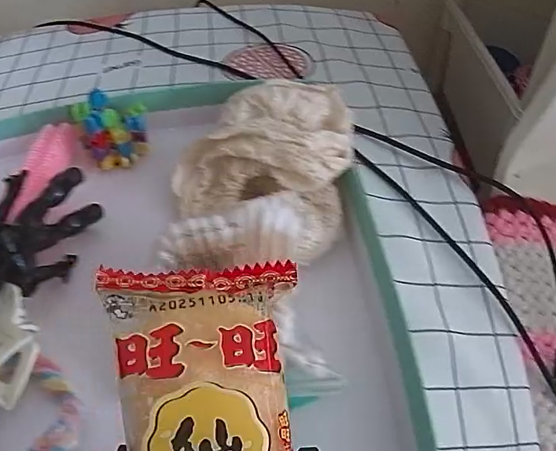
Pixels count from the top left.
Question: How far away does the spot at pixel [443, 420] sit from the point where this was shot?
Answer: Along the camera's viewing axis, the spot at pixel [443, 420] is 205 millimetres out.

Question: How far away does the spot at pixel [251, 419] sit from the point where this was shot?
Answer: Along the camera's viewing axis, the spot at pixel [251, 419] is 101 millimetres out.

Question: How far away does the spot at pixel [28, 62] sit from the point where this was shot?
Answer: Along the camera's viewing axis, the spot at pixel [28, 62] is 381 millimetres out.

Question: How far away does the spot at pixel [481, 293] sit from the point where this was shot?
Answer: Along the camera's viewing axis, the spot at pixel [481, 293] is 250 millimetres out.

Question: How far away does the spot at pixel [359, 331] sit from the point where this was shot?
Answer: Along the camera's viewing axis, the spot at pixel [359, 331] is 228 millimetres out.

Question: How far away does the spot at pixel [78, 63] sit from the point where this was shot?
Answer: Along the camera's viewing axis, the spot at pixel [78, 63] is 375 millimetres out.

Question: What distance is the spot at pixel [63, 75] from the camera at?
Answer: From where the picture was taken, the spot at pixel [63, 75] is about 363 millimetres away.

